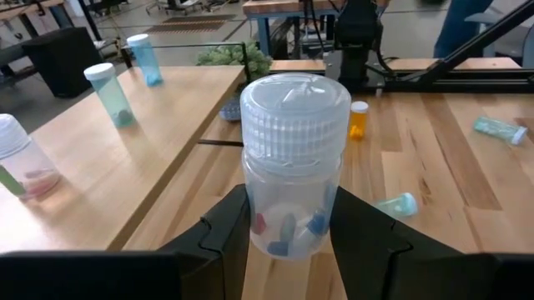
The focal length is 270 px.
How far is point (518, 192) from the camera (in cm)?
34.1
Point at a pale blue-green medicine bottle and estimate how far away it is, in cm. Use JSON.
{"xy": [499, 129], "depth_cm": 41.8}
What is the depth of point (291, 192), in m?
0.08
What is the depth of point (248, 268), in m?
0.30
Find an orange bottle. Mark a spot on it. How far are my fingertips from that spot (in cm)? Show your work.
Where the fingertips would meet: at (293, 199), depth ~ 11.0 cm
Orange bottle: at (359, 107), depth ~ 42.9 cm
Forward = object depth - fingertip depth = 42.9 - 11.0 = 31.9 cm
Right of the fingertips ~ 13.4 cm
Down from the fingertips ~ -9.1 cm
Straight-line distance = sqrt(forward**2 + right**2 + down**2) = sqrt(31.9**2 + 13.4**2 + (-9.1)**2) = 35.8 cm
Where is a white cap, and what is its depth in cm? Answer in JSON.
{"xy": [101, 71], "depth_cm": 26.0}
